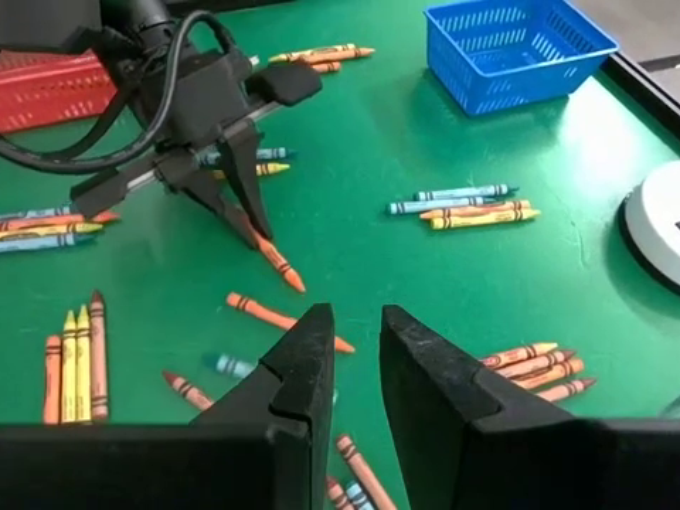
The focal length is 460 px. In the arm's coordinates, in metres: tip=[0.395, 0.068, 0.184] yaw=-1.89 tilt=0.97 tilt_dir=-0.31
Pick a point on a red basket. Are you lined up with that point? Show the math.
Red basket: at (48, 89)
Spot straight below the gripper: (342, 471)
Error right in the picture ≈ -0.237 m
Error up in the picture ≈ 0.280 m
Picture right, in the arm's axes = (cos(yaw), sin(yaw)) = (cos(-1.89), sin(-1.89)) = (-0.314, -0.949)
Picture up, in the arm's axes = (-sin(yaw), cos(yaw)) = (0.949, -0.314)
Move = error right × picture right + error up × picture up = -0.237 × (-0.314, -0.949) + 0.280 × (0.949, -0.314) = (0.340, 0.137) m
Target = tip + move = (0.395, 0.068) + (0.340, 0.137) = (0.735, 0.205) m
Length of the move = √(0.340² + 0.137²) = 0.367 m
Lined up (within 0.02 m)? 0.367 ≥ 0.02, so no
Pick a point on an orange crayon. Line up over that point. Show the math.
Orange crayon: at (237, 302)
Spot straight below the gripper: (342, 471)
Error right in the picture ≈ -0.070 m
Error up in the picture ≈ 0.106 m
Picture right, in the arm's axes = (cos(yaw), sin(yaw)) = (cos(-1.89), sin(-1.89)) = (-0.314, -0.949)
Picture up, in the arm's axes = (-sin(yaw), cos(yaw)) = (0.949, -0.314)
Move = error right × picture right + error up × picture up = -0.070 × (-0.314, -0.949) + 0.106 × (0.949, -0.314) = (0.123, 0.033) m
Target = tip + move = (0.395, 0.068) + (0.123, 0.033) = (0.518, 0.101) m
Length of the move = √(0.123² + 0.033²) = 0.127 m
Lined up before the move (within 0.02 m)? 0.127 ≥ 0.02, so no
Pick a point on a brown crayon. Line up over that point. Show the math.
Brown crayon: at (517, 354)
Spot straight below the gripper: (342, 471)
Error right in the picture ≈ 0.118 m
Error up in the picture ≈ 0.070 m
Picture right, in the arm's axes = (cos(yaw), sin(yaw)) = (cos(-1.89), sin(-1.89)) = (-0.314, -0.949)
Picture up, in the arm's axes = (-sin(yaw), cos(yaw)) = (0.949, -0.314)
Move = error right × picture right + error up × picture up = 0.118 × (-0.314, -0.949) + 0.070 × (0.949, -0.314) = (0.029, -0.134) m
Target = tip + move = (0.395, 0.068) + (0.029, -0.134) = (0.424, -0.066) m
Length of the move = √(0.029² + (-0.134)²) = 0.137 m
Lined up before the move (within 0.02 m)? 0.137 ≥ 0.02, so no
